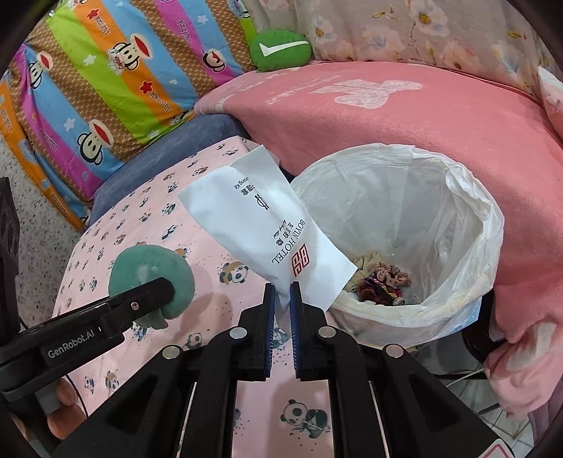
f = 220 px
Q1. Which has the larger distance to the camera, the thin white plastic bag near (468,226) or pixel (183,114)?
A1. pixel (183,114)

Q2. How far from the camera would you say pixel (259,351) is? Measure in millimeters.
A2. 70 millimeters

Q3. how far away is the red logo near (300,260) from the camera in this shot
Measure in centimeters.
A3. 12 centimeters

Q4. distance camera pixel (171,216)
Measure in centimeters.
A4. 35 centimeters

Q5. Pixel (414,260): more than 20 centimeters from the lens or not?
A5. yes

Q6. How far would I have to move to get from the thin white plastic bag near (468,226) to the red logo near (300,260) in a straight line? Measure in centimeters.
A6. 23 centimeters

